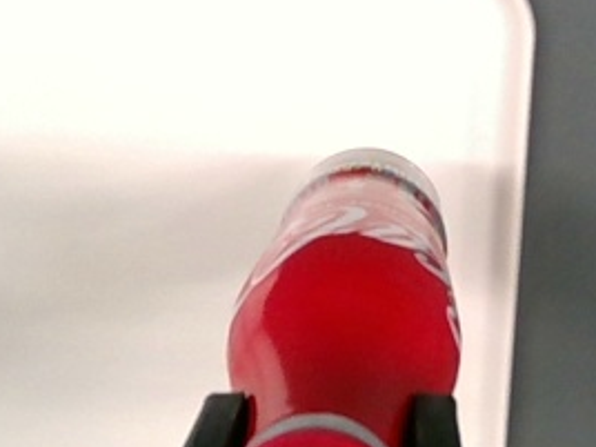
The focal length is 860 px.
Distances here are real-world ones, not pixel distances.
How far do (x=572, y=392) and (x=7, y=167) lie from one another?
281mm

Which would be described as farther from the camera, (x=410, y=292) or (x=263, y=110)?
(x=263, y=110)

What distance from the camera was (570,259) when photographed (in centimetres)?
38.1

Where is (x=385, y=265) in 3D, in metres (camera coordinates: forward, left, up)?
(0.184, -0.019, -0.009)

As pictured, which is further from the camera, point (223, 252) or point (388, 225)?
point (223, 252)

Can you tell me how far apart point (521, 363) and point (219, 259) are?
14.8cm

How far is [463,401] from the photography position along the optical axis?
0.405m

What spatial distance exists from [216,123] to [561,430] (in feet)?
0.708

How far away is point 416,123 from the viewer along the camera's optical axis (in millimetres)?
370

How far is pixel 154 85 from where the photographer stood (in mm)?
383

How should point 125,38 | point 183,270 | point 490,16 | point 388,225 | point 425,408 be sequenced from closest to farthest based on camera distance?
point 425,408 < point 388,225 < point 490,16 < point 125,38 < point 183,270

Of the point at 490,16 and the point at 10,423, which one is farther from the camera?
the point at 10,423

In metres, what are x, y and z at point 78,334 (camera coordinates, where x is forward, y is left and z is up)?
(0.425, 0.103, -0.052)

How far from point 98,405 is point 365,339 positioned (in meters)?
0.299

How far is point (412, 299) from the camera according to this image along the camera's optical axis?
17.7 cm

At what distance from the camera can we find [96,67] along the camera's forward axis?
385 millimetres

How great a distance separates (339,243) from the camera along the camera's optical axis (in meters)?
0.193

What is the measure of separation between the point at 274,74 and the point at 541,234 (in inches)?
5.46

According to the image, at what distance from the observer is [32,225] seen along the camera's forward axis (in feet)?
1.350

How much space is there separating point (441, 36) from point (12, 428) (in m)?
0.283

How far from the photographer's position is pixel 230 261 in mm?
402

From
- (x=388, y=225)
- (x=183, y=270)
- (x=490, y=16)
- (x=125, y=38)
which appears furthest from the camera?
(x=183, y=270)

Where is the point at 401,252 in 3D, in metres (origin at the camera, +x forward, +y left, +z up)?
(0.190, -0.023, -0.006)
